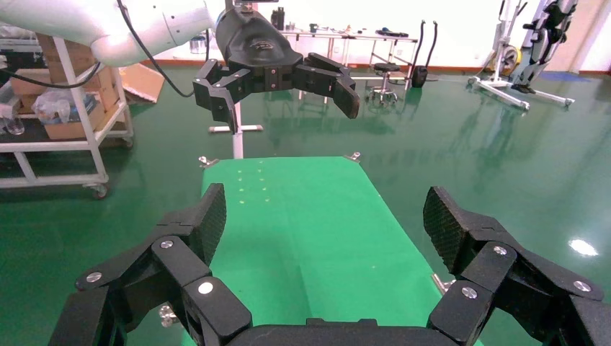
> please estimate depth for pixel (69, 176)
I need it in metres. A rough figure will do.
It's about 1.63 metres away.
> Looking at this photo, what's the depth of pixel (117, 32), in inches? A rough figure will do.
Looks like 19 inches.
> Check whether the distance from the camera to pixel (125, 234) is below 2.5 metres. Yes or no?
Yes
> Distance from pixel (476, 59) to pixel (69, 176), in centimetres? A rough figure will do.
My estimate is 455 centimetres.
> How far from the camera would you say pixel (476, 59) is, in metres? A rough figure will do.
I'd estimate 4.12 metres.
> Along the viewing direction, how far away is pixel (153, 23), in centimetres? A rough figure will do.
The depth is 47 centimetres.
